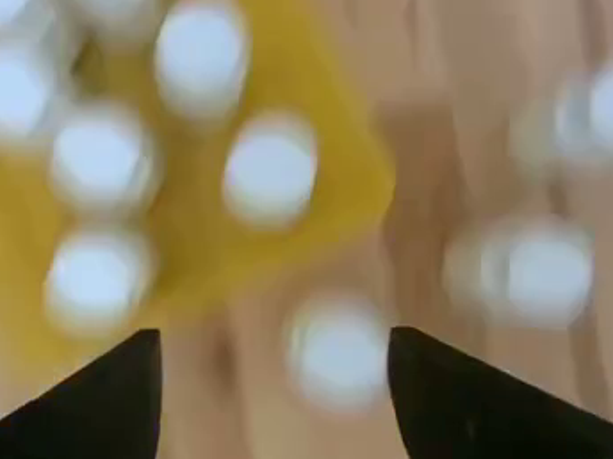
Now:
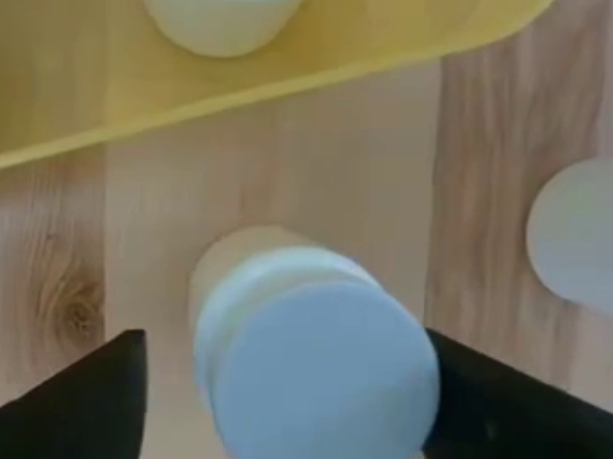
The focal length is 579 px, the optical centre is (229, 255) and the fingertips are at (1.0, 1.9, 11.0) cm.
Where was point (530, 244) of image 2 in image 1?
[444, 286]
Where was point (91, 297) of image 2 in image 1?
[228, 357]
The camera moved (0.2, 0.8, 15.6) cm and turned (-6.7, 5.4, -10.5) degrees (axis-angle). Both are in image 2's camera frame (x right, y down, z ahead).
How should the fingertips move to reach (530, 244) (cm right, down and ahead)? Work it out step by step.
Same point in image 1: (444, 286)
Lens distortion: small
Without the rotation = (444, 286) rotated by (6.7, -5.4, 10.5) degrees = (381, 251)
Shift in x = 381 - 530 = -149 px
Pixels from centre = 381 - 229 = 152 px
Depth = (focal length * move right - pixels from centre * move ahead) / shift = (579 * 0.2 - 152 * 15.6) / (-149) = (115.8 - 2371.2) / (-149) = -2255.4 / (-149) = 15.1 cm
Right of the camera = (x - centre x) * depth / focal length = (530 - 229) * 15.1 / 579 = 7.8 cm
Down from the camera = (y - centre y) * depth / focal length = (244 - 255) * 15.1 / 579 = -0.3 cm
From the fingertips = (right, down, depth) - fingertips = (7.8, -0.3, 15.1) - (1.0, 1.9, 11.0) = (6.8, -2.2, 4.1) cm
Is that point where the fingertips would close? no
